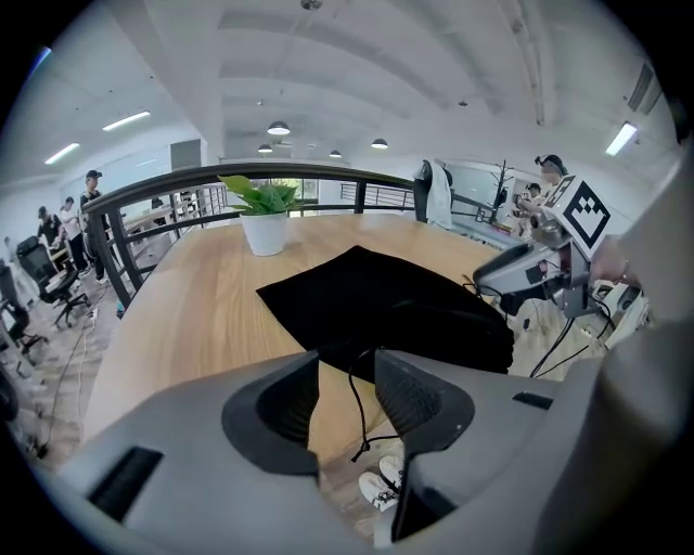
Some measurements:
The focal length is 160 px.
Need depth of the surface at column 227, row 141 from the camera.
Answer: 366.1 centimeters.
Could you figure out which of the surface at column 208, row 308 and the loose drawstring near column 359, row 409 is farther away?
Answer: The surface at column 208, row 308.
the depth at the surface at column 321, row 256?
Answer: 38.2 centimeters.
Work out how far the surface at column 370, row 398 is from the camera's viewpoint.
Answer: 12.9 centimeters.
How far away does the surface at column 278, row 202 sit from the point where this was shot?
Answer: 31.2 centimeters.
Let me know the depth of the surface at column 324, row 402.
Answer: 12.3 centimeters.
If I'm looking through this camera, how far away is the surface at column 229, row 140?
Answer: 366.9 centimeters.
